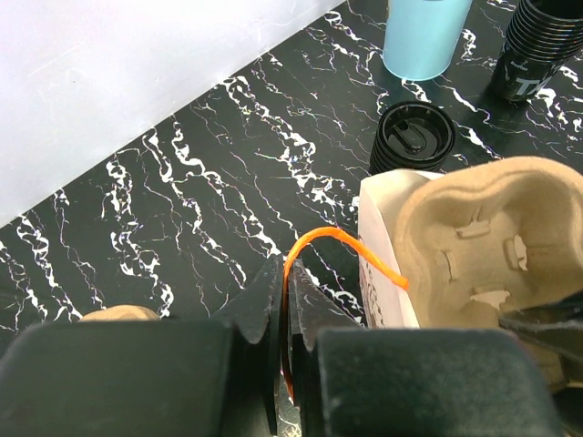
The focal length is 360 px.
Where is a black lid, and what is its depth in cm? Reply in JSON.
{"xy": [415, 132], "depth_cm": 43.1}
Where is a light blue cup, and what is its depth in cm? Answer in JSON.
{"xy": [424, 27], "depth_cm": 46.3}
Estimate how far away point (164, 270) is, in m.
0.488
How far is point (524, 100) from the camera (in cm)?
50.1
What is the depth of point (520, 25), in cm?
41.3
